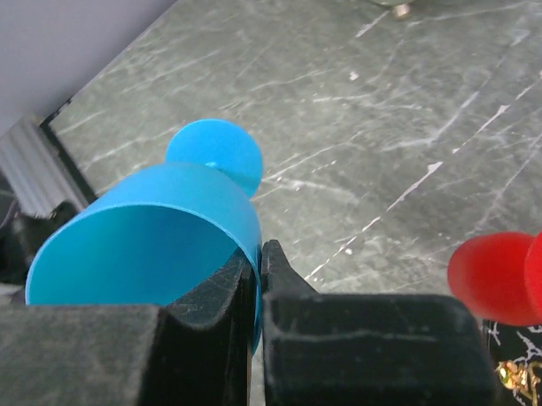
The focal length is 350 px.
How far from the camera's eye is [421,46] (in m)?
0.50

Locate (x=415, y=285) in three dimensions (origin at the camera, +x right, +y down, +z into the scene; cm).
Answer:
(19.0, 10.8, 45.3)

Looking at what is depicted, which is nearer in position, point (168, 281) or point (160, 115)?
point (168, 281)

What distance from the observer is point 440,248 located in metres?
0.45

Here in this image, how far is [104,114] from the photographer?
1.984 feet

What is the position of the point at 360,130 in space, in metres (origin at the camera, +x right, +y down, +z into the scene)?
(0.130, -0.105, 0.501)

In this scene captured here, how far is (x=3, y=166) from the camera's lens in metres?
0.63

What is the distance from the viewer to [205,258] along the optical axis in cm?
19.1

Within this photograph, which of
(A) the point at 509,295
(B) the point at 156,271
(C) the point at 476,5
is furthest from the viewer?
(C) the point at 476,5

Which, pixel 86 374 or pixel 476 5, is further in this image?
pixel 476 5

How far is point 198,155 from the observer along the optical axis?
260 millimetres

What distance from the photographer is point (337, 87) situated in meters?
0.52

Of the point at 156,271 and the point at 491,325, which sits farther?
the point at 491,325

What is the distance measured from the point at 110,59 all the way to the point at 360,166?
0.49m

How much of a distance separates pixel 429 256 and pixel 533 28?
0.35 metres

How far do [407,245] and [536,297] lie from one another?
0.929 feet

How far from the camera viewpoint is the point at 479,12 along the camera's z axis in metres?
0.49

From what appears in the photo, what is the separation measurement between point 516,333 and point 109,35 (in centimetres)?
76.1

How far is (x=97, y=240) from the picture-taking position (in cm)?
15.2

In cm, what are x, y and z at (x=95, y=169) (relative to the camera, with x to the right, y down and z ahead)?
(-29.8, -5.7, 59.1)

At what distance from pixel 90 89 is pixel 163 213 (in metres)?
0.55

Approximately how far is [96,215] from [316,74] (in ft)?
1.49

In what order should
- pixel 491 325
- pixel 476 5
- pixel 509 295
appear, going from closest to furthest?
pixel 509 295 → pixel 491 325 → pixel 476 5
